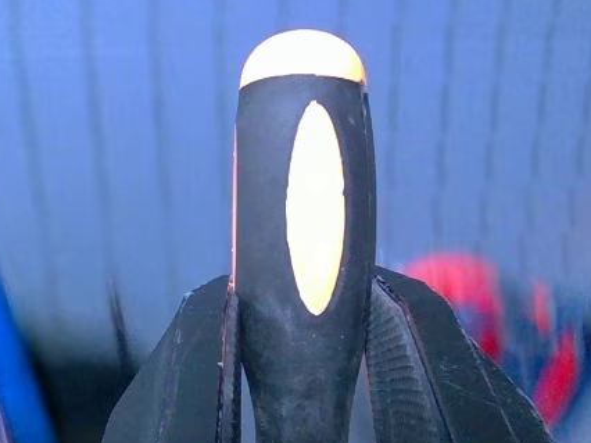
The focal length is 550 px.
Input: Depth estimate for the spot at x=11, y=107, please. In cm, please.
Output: 22.3
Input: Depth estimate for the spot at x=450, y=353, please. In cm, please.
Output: 7.4
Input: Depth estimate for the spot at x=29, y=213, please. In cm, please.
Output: 23.6
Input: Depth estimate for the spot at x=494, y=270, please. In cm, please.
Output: 30.8
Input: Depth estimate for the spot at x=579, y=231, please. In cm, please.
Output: 31.5
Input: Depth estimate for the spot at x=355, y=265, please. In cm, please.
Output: 8.9
